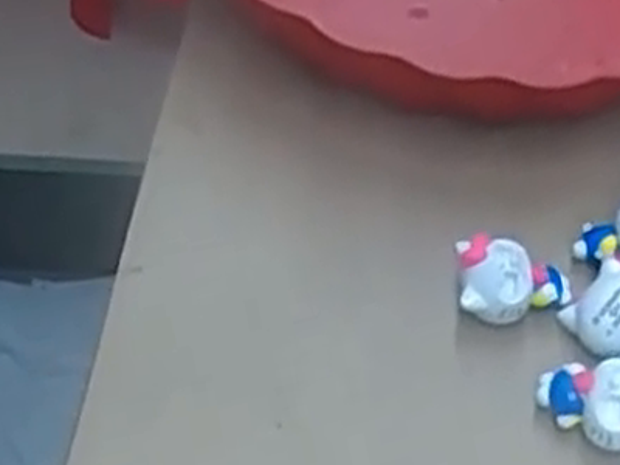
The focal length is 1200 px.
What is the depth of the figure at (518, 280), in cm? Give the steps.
Edge pixels: (457, 280), (569, 281)
Real span ≈ 3.4 cm
Span in the image = √((569 - 457)² + (281 - 280)²) = 112 px
Depth = focal length · real span / span in the image = 1200 · 3.4 / 112 = 36.4 cm
